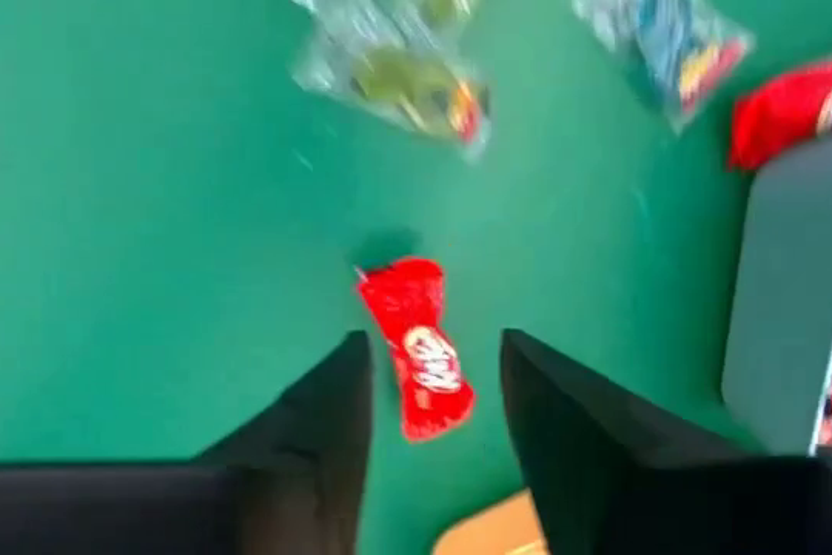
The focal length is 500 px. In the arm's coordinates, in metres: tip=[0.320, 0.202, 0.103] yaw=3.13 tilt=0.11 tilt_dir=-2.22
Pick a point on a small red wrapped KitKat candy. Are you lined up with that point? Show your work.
Small red wrapped KitKat candy: pixel (418, 346)
Where the gripper would land: (400, 270)
Offset right in the picture ≈ 0.006 m
Offset up in the picture ≈ -0.028 m
Picture right, in the arm's axes = (cos(yaw), sin(yaw)) = (cos(3.13), sin(3.13)) = (-1.000, 0.012)
Picture up, in the arm's axes = (-sin(yaw), cos(yaw)) = (-0.012, -1.000)
Move = offset right · picture right + offset up · picture up = 0.006 · (-1.000, 0.012) + (-0.028) · (-0.012, -1.000) = (-0.006, 0.028) m
Goal = tip + move = (0.320, 0.202) + (-0.006, 0.028) = (0.314, 0.230) m
Length of the move = √((-0.006)² + 0.028²) = 0.029 m
Lined up (within 0.02 m)? 0.029 ≥ 0.02, so no
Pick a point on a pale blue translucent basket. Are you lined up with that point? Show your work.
Pale blue translucent basket: pixel (786, 293)
Where the gripper would land: (400, 270)
Offset right in the picture ≈ 0.150 m
Offset up in the picture ≈ -0.010 m
Picture right, in the arm's axes = (cos(yaw), sin(yaw)) = (cos(3.13), sin(3.13)) = (-1.000, 0.012)
Picture up, in the arm's axes = (-sin(yaw), cos(yaw)) = (-0.012, -1.000)
Move = offset right · picture right + offset up · picture up = 0.150 · (-1.000, 0.012) + (-0.010) · (-0.012, -1.000) = (-0.150, 0.012) m
Goal = tip + move = (0.320, 0.202) + (-0.150, 0.012) = (0.170, 0.214) m
Length of the move = √((-0.150)² + 0.012²) = 0.150 m
Lined up (within 0.02 m)? 0.150 ≥ 0.02, so no
